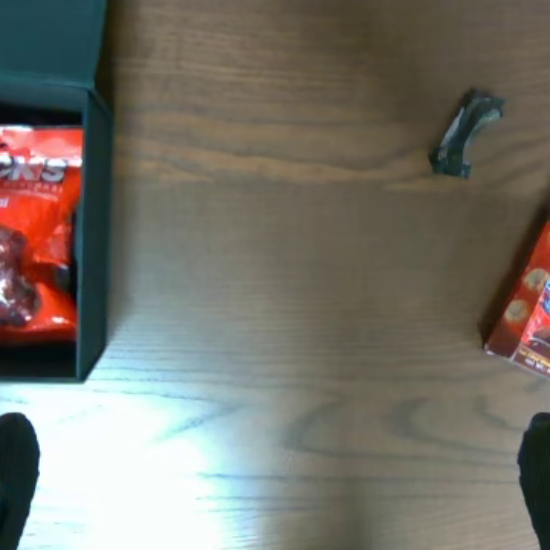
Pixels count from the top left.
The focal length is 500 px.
Question: you're the gripper. is the red snack bag at (0, 168) less than 24 cm from your fingertips? True or false?
Answer: False.

Question: Which way is the Hello Panda box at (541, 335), left or right of the gripper jaws?
Answer: Right.

Question: please estimate depth for the Hello Panda box
Answer: 40.0 cm.

